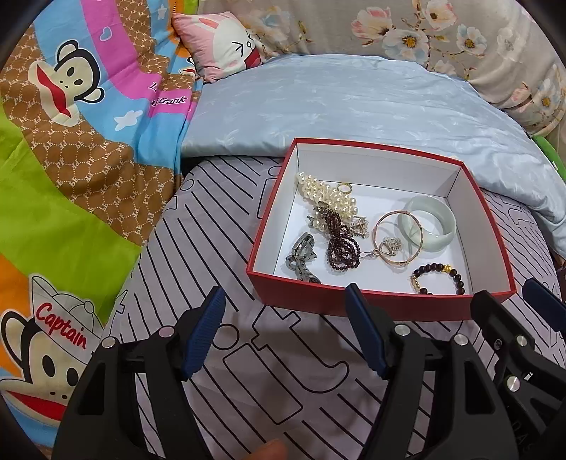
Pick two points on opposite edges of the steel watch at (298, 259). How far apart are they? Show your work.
Physical span ≈ 3.0 cm
Endpoints: (285, 262), (316, 257)
Span in pixels = sqrt((316 - 285)^2 + (262 - 257)^2) = 31 px
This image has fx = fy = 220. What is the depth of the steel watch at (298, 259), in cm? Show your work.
Depth = focal length * physical span / span in pixels = 220 * 3.0 / 31 = 21.3 cm
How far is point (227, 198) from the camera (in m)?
0.285
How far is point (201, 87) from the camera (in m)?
0.557
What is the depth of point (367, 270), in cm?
20.2
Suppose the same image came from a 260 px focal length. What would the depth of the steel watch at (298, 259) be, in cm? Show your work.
Depth = focal length * physical span / span in pixels = 260 * 3.0 / 31 = 25.2 cm
